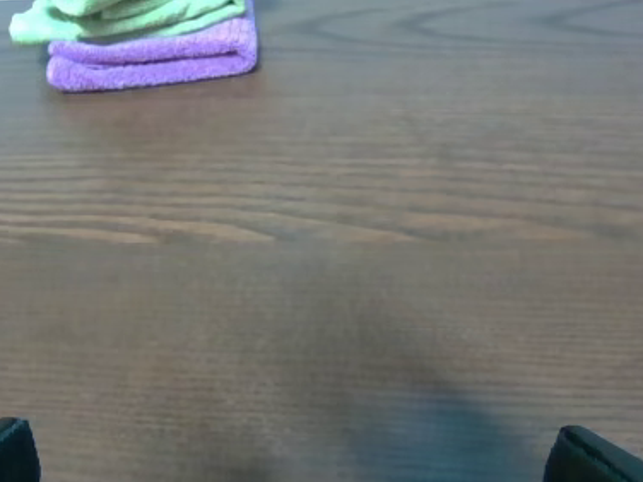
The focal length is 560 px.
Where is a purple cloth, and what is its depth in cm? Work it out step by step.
Pixel: (216, 53)
Opposite edges: (48, 81), (255, 32)
Size in the image = sqrt((255 - 48)^2 + (81 - 32)^2) = 213 px
Actual size ≈ 15.4 cm
Distance = focal length * actual size / size in the image = 560 * 15.4 / 213 = 40.5 cm
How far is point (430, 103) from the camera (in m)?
0.369
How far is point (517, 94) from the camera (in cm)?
36.9
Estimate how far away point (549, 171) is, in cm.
31.0
